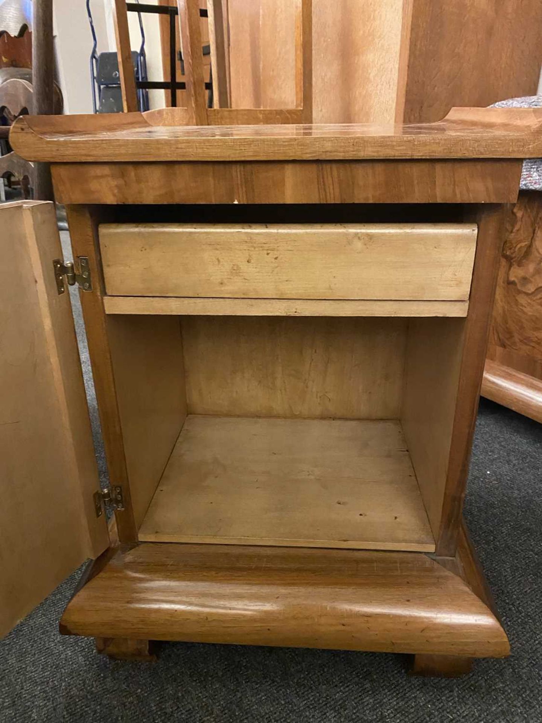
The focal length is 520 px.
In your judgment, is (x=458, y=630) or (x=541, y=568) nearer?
(x=458, y=630)

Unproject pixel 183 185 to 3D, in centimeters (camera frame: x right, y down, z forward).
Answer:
(-8, -16, 46)

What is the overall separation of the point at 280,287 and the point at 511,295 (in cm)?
62

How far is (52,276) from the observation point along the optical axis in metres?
0.51

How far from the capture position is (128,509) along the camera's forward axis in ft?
2.04

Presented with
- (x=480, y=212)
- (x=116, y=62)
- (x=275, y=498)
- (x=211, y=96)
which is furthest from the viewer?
(x=116, y=62)

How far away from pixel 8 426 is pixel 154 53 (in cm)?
369

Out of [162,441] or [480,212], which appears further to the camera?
[162,441]

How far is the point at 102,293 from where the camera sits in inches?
20.4

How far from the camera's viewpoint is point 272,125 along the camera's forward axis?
76 centimetres

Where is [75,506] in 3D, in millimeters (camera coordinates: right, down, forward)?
(-225, 167, 594)

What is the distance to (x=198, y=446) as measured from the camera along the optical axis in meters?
0.85

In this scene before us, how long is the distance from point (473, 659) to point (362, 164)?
549 mm

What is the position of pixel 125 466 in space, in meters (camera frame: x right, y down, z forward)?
(-0.17, 0.12, 0.60)

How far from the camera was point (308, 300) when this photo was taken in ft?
1.62

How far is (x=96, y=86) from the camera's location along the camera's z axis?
11.9 feet

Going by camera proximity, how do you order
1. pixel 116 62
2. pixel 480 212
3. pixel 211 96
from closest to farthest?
pixel 480 212 < pixel 211 96 < pixel 116 62

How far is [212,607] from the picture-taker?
546 mm

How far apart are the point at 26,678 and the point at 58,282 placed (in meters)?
0.45

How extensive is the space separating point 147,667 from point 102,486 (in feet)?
1.15

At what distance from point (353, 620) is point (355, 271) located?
36 centimetres

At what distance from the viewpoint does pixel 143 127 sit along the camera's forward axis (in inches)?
27.5
